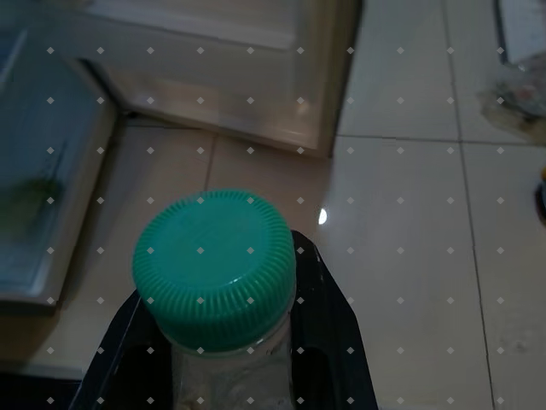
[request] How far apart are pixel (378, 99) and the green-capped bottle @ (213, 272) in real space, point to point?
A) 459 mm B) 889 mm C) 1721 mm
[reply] B) 889 mm
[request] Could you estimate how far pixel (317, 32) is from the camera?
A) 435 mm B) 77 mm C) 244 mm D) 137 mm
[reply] A) 435 mm
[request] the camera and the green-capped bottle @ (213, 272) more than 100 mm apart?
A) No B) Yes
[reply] A) No
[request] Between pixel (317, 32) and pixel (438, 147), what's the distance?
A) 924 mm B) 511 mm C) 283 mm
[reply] B) 511 mm
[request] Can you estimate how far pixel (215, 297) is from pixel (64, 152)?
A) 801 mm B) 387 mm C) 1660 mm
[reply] A) 801 mm
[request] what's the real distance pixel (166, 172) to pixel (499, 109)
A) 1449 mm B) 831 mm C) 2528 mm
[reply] B) 831 mm
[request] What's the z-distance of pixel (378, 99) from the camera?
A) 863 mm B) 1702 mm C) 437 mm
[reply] A) 863 mm
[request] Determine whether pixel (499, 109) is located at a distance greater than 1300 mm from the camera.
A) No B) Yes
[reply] A) No
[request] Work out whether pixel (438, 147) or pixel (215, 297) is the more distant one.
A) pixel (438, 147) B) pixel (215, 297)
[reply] A) pixel (438, 147)
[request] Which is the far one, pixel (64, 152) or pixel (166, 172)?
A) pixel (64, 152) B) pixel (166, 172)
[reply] B) pixel (166, 172)
